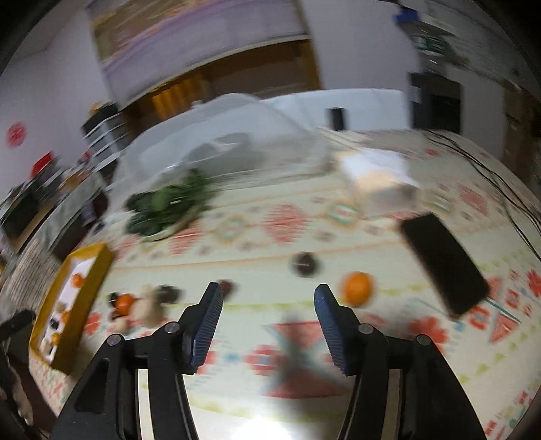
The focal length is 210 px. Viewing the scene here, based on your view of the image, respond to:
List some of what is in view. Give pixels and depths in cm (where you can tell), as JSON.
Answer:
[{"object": "dark fruit", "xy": [306, 265], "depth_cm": 23.1}, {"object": "tray", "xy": [87, 284]}, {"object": "black phone", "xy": [443, 263], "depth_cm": 17.9}]

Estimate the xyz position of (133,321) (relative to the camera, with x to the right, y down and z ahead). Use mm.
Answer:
(-204, 133, 248)

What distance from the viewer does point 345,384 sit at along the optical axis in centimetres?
14.1

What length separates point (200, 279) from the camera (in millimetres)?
282

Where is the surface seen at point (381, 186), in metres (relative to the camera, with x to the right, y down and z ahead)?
(0.153, -0.063, 0.244)

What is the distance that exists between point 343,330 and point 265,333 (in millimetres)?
152

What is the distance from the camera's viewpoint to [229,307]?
237 millimetres

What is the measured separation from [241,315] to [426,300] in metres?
0.21

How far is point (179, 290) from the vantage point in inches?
10.86

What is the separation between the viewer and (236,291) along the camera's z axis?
9.96 inches

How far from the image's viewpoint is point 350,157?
1.038 ft

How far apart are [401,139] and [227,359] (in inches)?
26.08

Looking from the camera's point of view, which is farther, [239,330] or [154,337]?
[239,330]

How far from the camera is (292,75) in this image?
1.13 meters

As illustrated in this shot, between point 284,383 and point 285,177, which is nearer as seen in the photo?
point 284,383

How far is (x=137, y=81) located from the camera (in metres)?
1.01

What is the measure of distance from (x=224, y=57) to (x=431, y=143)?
1.39 metres

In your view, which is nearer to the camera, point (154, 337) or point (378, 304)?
point (154, 337)
